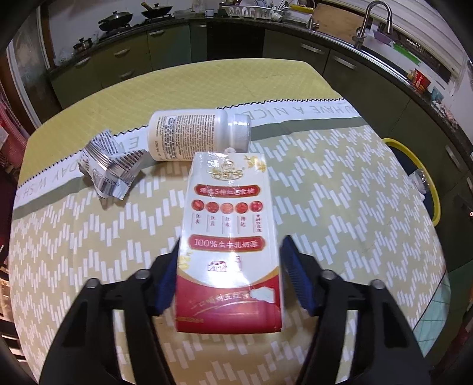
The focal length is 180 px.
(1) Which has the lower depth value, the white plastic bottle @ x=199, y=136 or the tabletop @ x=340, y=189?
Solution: white plastic bottle
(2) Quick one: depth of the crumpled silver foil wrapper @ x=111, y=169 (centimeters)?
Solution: 13.0
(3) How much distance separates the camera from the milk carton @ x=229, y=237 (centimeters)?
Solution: 9.8
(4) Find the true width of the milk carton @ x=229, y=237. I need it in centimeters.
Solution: 5.3
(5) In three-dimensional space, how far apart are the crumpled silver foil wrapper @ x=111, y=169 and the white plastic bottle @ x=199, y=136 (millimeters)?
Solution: 83
